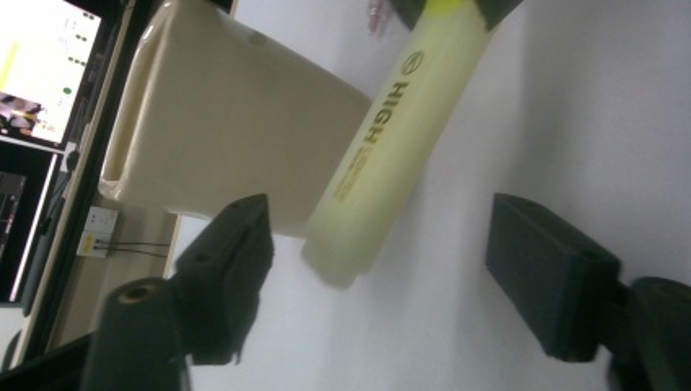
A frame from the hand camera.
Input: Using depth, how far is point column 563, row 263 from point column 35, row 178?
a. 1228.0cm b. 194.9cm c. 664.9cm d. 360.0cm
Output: b
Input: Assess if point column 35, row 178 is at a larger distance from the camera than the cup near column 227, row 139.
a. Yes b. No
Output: a
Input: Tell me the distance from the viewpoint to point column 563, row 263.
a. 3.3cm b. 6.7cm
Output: b
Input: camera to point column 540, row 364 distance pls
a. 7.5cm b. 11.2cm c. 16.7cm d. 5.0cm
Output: b
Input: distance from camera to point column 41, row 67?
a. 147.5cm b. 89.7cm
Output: a
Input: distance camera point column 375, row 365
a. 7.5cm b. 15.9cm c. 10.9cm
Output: b
